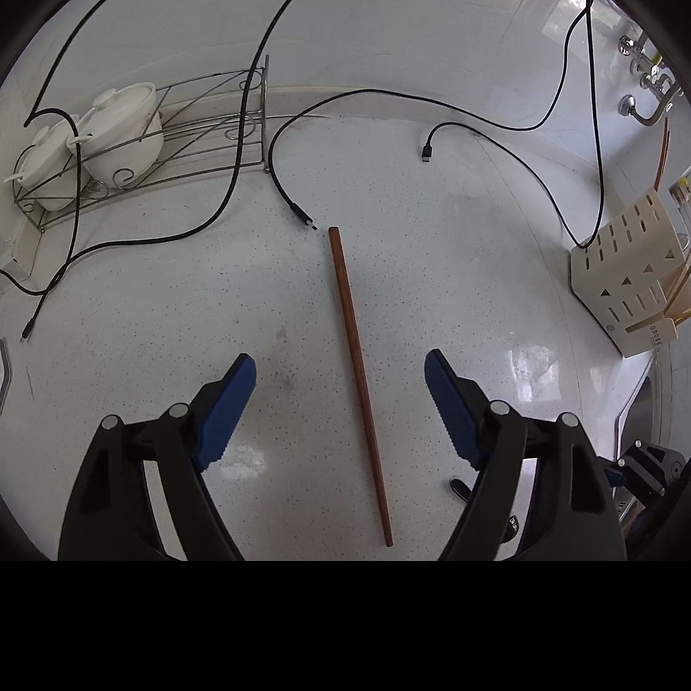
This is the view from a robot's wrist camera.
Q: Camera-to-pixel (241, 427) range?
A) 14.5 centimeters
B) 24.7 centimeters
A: A
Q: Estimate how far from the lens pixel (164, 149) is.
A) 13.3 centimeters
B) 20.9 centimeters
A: B
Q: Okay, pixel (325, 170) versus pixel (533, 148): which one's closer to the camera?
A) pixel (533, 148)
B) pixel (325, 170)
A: B
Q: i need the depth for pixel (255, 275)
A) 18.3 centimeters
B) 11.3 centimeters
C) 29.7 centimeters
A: A
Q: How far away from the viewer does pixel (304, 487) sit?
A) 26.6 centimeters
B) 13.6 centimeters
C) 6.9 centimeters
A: B
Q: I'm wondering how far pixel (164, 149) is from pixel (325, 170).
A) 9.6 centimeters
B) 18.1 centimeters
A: B
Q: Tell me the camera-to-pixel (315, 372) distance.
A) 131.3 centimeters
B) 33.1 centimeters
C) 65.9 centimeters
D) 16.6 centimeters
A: D
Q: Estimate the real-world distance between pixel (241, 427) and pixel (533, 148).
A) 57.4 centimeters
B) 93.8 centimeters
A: A
